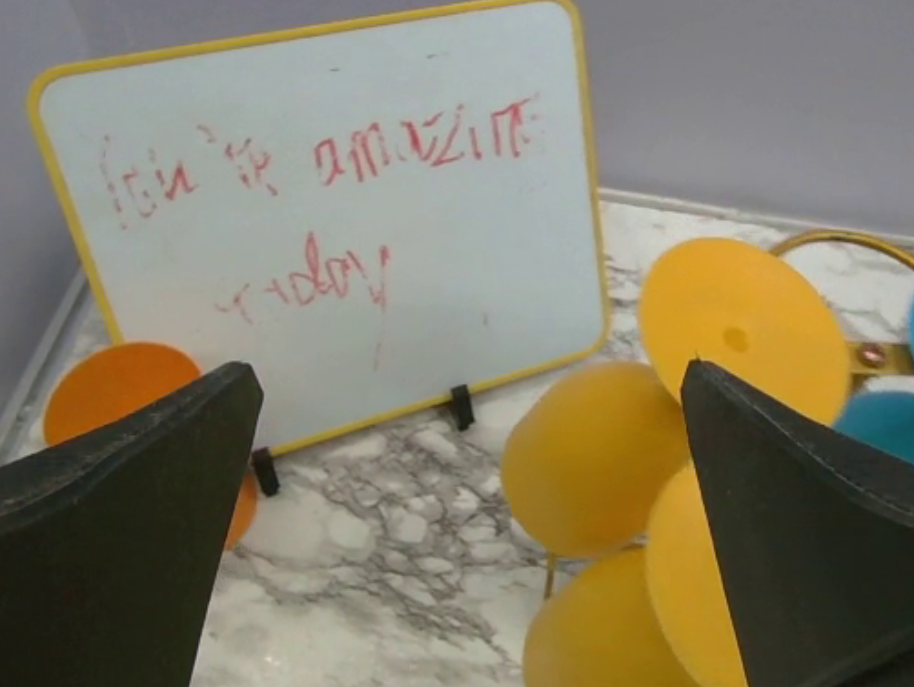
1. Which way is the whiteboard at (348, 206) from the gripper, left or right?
I'm going with left.
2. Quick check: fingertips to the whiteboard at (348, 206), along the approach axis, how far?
0.27 m from the fingertips.
